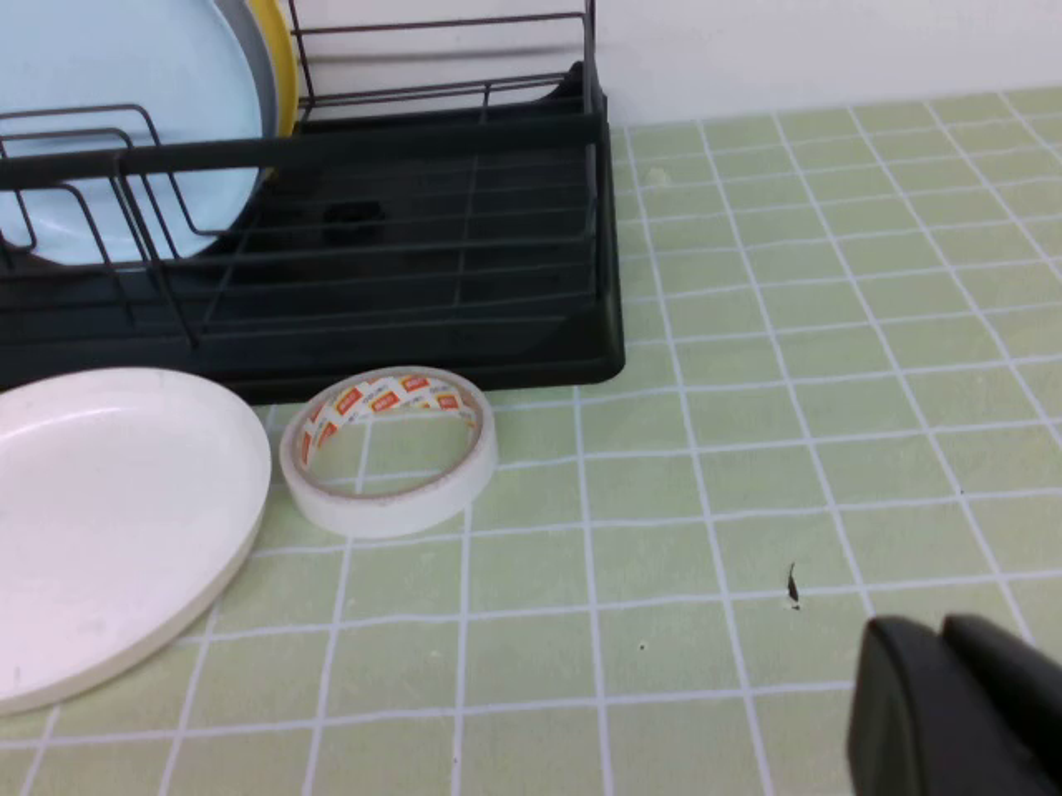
Which border of the frame, left or right, lies furthest from the tape roll?

right

If the tape roll were knocked straight sideways toward the farther of the photo's left and right edges, which edge would it head for, left or right?

right

